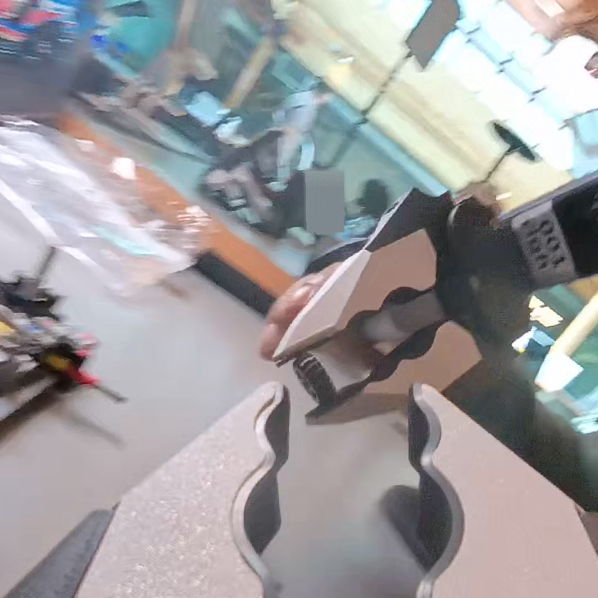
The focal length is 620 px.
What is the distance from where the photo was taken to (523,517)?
8.5cm

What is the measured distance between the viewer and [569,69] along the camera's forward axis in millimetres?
5087

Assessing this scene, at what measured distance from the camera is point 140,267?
58.2 cm

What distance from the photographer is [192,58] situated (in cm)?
127.7

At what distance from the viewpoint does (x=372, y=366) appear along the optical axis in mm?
264

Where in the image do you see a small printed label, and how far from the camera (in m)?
(543, 241), 0.308 m

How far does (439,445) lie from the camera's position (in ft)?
0.345

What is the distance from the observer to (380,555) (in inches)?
14.60

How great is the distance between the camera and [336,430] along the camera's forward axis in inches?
21.85
